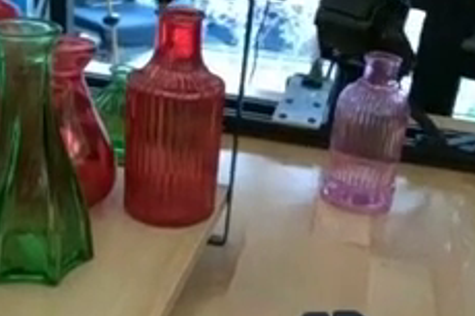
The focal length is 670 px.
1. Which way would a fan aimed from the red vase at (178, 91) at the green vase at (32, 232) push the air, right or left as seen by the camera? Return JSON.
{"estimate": "left"}
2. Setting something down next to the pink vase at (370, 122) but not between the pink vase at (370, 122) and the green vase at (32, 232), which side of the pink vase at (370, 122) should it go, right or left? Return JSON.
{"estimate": "right"}
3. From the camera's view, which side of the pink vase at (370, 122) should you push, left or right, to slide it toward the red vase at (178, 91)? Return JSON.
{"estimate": "right"}
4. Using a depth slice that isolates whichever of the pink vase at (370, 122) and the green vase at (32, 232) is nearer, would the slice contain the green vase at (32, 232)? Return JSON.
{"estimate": "yes"}
